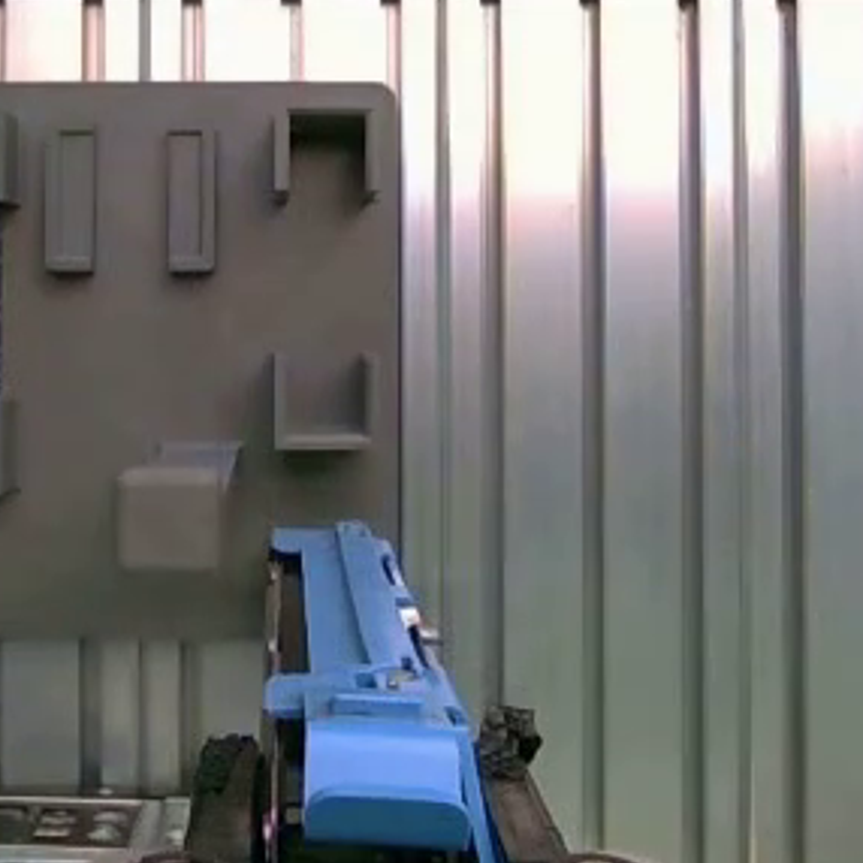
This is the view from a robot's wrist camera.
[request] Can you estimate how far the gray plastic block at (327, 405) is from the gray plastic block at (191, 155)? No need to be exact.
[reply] 109 mm
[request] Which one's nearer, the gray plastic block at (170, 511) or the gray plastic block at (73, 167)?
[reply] the gray plastic block at (170, 511)
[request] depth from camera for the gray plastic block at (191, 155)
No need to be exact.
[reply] 458 mm
